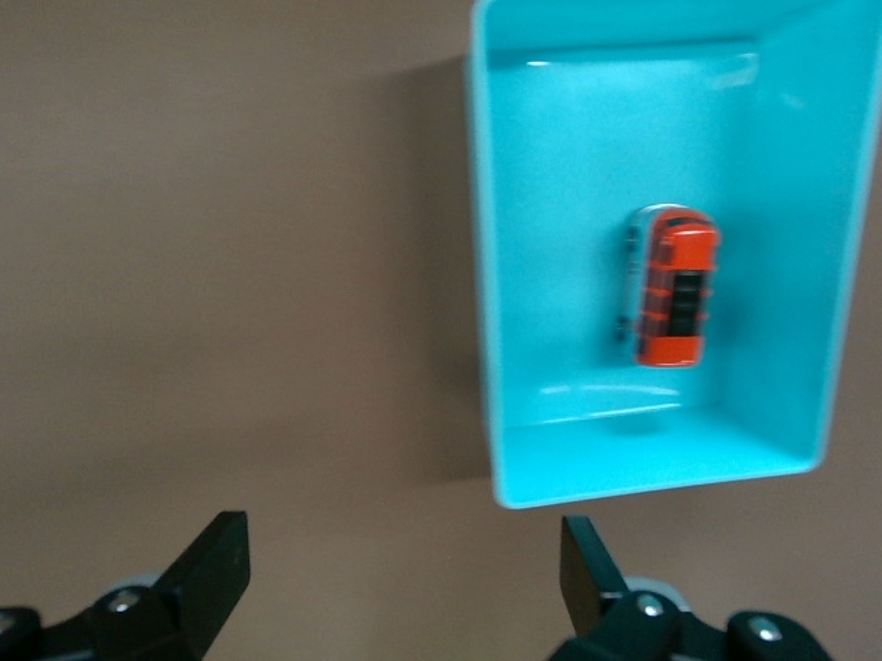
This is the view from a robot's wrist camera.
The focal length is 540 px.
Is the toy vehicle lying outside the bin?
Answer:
No, it's inside the bin.
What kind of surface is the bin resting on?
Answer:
A plain brown surface.
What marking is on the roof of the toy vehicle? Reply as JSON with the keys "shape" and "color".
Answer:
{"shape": "rectangle", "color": "black"}
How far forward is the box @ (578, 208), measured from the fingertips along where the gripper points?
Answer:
0.269 m.
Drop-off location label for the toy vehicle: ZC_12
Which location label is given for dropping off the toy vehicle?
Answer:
The drop-off location label is ZC_12.
